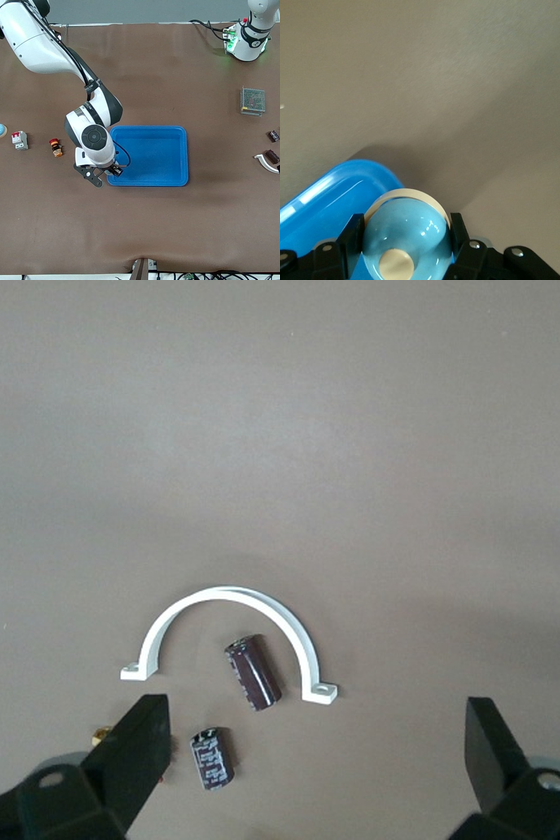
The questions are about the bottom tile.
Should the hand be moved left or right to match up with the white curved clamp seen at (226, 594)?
Left

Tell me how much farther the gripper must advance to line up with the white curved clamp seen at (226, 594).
~27.7 cm

